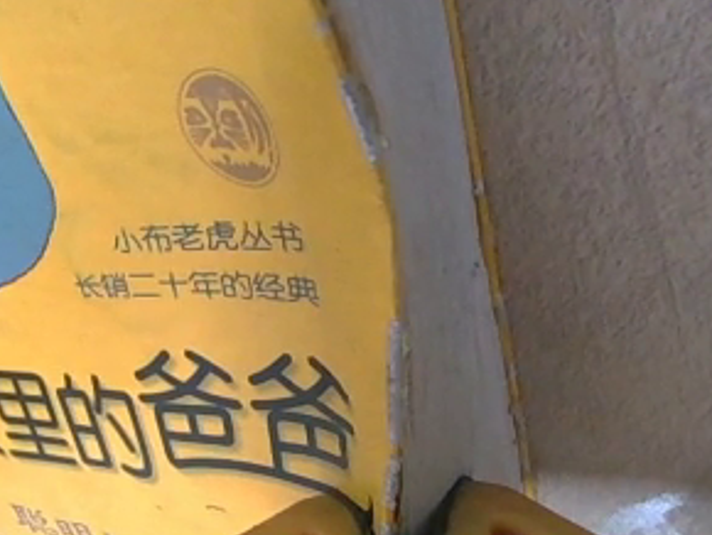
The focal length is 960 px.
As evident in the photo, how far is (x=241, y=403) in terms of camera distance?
99 mm

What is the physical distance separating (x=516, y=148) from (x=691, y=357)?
0.94 inches

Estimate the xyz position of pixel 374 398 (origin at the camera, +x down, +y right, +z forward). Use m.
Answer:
(0.012, 0.002, 0.088)

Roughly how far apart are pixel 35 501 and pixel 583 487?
2.92 inches

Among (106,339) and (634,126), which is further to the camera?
(106,339)

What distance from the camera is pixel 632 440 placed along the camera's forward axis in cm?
9.2

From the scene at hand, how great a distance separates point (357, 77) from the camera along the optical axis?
0.073 m

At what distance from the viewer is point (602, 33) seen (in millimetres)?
70

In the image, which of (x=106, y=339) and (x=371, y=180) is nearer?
(x=371, y=180)

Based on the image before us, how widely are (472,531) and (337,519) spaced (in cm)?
1.2

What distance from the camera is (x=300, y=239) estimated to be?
0.084 m

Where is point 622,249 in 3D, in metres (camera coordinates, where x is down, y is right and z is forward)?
(-0.002, 0.023, 0.080)

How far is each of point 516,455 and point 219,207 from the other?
0.040m

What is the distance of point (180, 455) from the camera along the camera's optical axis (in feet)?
0.359

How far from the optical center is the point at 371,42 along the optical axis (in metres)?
0.073

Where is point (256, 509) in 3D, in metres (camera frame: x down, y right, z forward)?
(0.026, -0.011, 0.107)

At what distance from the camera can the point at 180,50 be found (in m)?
0.080

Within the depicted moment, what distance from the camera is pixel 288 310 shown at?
89mm

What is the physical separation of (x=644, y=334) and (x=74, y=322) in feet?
0.198
